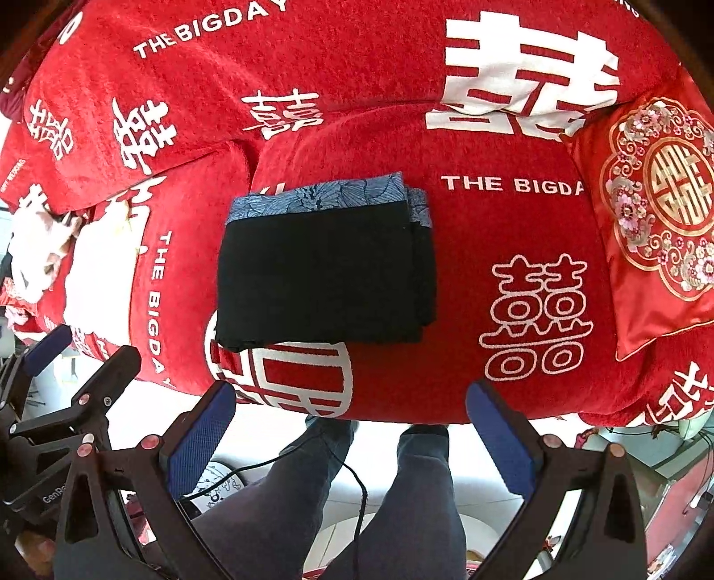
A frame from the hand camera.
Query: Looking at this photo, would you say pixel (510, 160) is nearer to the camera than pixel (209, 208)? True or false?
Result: true
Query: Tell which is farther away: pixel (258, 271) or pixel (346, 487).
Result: pixel (346, 487)
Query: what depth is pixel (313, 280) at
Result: around 0.302 metres
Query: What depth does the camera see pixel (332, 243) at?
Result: around 0.300 metres
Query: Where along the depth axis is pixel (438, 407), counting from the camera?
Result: around 0.340 metres
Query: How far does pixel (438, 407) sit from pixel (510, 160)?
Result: around 0.387 metres
